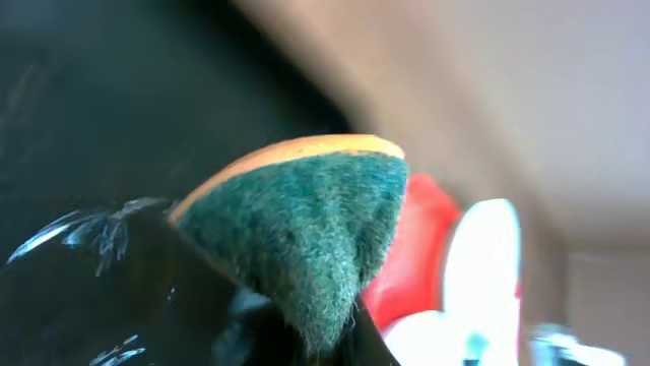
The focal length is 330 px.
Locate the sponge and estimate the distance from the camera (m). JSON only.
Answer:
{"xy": [304, 224], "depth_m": 0.076}

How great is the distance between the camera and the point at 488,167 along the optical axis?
1.621ft

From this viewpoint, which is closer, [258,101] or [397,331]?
[258,101]

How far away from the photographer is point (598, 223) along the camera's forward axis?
2.684 ft

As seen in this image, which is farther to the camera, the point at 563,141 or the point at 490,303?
the point at 563,141

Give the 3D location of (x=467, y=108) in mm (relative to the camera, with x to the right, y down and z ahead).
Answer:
(190, -102, 440)

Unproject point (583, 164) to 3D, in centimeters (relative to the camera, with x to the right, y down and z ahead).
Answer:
(48.0, -3.8, 60.9)

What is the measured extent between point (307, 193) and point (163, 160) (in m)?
0.102

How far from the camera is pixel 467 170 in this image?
43.2 centimetres

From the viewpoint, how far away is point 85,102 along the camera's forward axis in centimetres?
13.0

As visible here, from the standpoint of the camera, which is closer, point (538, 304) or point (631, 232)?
point (538, 304)

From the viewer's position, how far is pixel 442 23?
1.289ft

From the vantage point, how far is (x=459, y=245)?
1.176ft

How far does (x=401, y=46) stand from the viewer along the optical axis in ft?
1.051

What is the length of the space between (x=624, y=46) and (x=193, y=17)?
471mm

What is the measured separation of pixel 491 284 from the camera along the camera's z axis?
0.420 metres

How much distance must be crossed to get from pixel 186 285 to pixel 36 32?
0.117 meters

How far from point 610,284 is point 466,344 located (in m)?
0.879
